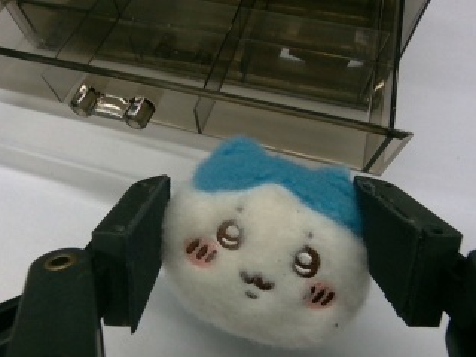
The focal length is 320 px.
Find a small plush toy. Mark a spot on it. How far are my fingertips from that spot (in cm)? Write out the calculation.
Where the fingertips would meet: at (258, 202), depth ≈ 11.2 cm
Small plush toy: at (265, 253), depth ≈ 7.0 cm
Forward = object depth - fingertip depth = 7.0 - 11.2 = -4.2 cm
Right of the fingertips ≈ -0.2 cm
Down from the fingertips ≈ 0.8 cm
Distance = sqrt(forward^2 + right^2 + down^2) = sqrt((-4.2)^2 + (-0.2)^2 + 0.8^2) = 4.3 cm
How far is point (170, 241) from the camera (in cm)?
7.9
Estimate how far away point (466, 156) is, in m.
0.177
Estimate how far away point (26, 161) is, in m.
0.179
